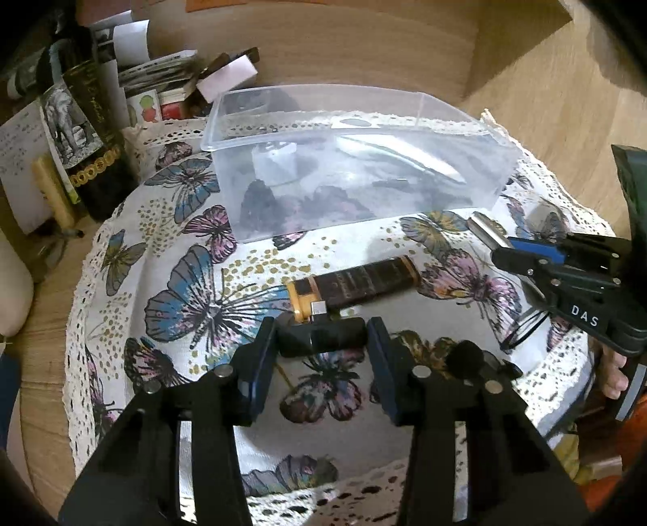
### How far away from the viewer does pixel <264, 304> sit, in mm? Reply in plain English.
The distance from the camera to pixel <264, 304> is 132 millimeters.

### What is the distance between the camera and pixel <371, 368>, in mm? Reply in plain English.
From the viewpoint of this photo, pixel <371, 368> is 112 millimeters away.

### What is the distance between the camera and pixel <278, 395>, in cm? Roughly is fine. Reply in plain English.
In this image, the depth of pixel <278, 395> is roughly 10 centimeters.

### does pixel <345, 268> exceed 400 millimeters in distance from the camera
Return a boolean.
false

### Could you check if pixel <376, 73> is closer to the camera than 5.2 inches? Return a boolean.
false

